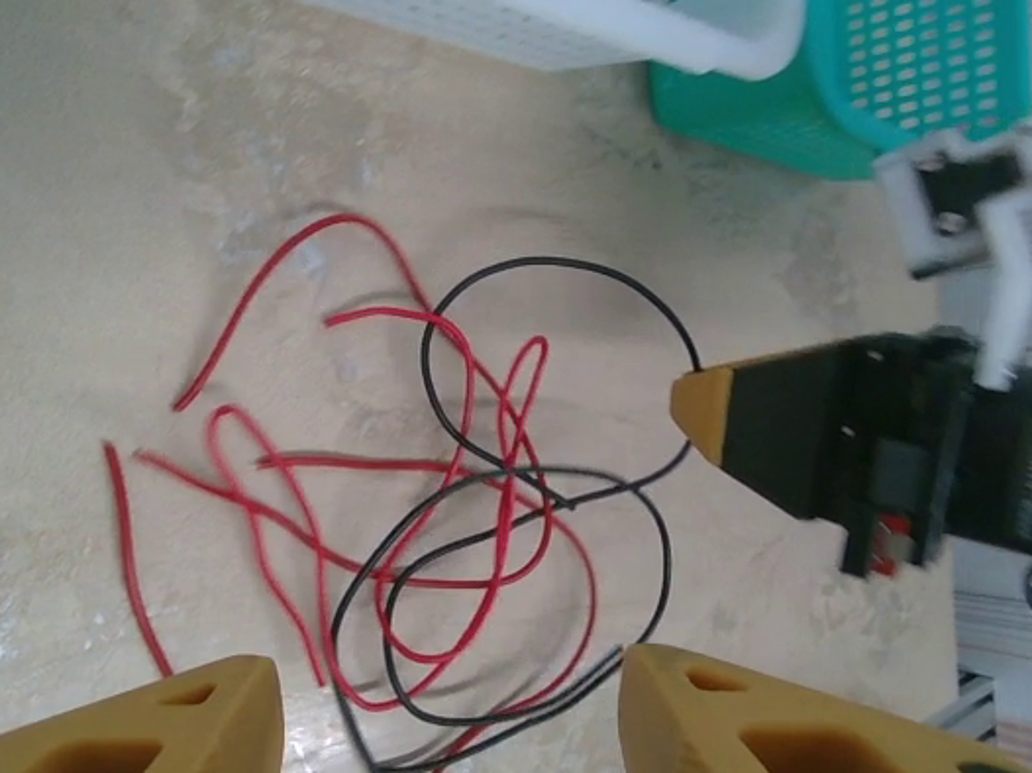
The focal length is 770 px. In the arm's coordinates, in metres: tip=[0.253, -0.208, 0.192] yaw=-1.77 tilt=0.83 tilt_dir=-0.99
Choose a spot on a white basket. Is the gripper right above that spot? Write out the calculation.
White basket: pixel (560, 6)
Going straight down, the gripper lands at: (87, 552)
Gap right in the image ≈ 0.092 m
Gap up in the image ≈ 0.158 m
Image right, in the arm's axes = (cos(yaw), sin(yaw)) = (cos(-1.77), sin(-1.77)) = (-0.198, -0.980)
Image up, in the arm's axes = (-sin(yaw), cos(yaw)) = (0.980, -0.198)
Move = gap right × image right + gap up × image up = 0.092 × (-0.198, -0.980) + 0.158 × (0.980, -0.198) = (0.137, -0.121) m
Goal = tip + move = (0.253, -0.208) + (0.137, -0.121) = (0.390, -0.329) m
Distance to move = √(0.137² + (-0.121)²) = 0.183 m
Lined up (within 0.02 m)? 0.183 ≥ 0.02, so no
